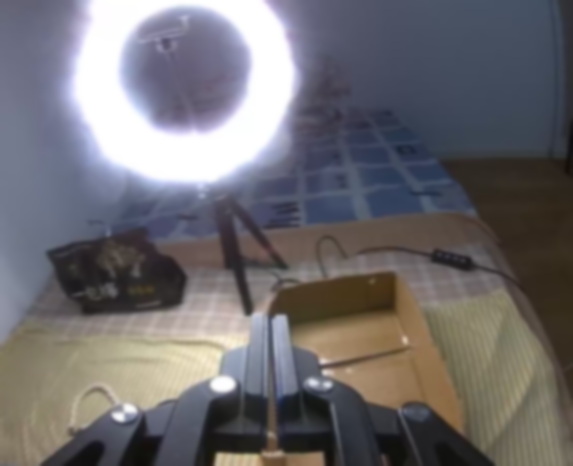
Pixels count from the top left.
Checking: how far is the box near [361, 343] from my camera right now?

36.6 cm

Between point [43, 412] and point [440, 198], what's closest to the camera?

point [43, 412]

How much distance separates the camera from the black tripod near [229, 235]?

44.3 cm

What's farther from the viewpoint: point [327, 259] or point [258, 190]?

point [258, 190]

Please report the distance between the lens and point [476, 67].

128.5 cm

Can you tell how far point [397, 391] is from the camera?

30.1 cm

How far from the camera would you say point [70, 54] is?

68.5 cm

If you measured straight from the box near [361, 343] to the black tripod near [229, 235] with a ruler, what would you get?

23.5 cm

